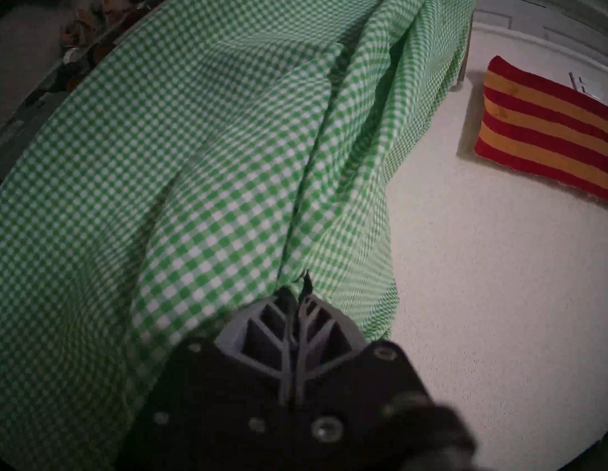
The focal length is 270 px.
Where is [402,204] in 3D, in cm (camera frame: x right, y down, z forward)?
(18.3, -5.6, 50.1)

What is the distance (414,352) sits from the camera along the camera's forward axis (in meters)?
0.40

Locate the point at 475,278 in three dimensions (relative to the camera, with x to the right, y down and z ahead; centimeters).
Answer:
(27.7, 7.0, 42.6)

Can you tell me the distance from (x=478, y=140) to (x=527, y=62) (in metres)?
0.43

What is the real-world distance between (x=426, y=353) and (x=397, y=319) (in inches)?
2.52

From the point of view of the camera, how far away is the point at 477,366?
374 mm

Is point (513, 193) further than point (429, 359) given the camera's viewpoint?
Yes

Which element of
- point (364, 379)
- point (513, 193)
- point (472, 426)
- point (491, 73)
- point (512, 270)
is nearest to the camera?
point (364, 379)

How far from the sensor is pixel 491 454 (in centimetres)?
31.6

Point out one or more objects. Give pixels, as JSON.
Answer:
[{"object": "cloth", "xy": [166, 181]}]

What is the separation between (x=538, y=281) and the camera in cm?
40.2

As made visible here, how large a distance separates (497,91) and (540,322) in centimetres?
52.6

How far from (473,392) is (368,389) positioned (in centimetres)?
42.0

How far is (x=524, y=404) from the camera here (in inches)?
13.19

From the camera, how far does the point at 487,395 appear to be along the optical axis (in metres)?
0.35

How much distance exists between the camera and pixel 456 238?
45.8 cm

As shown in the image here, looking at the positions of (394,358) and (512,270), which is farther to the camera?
(512,270)

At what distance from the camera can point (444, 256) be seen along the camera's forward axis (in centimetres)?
45.0
